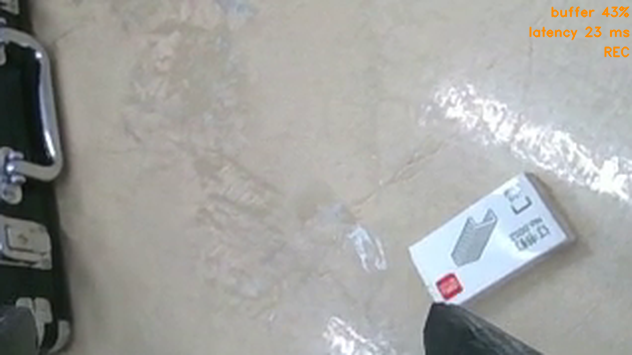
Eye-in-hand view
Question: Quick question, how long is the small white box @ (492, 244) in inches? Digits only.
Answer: 2.2

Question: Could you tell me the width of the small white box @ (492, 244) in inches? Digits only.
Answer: 1.2

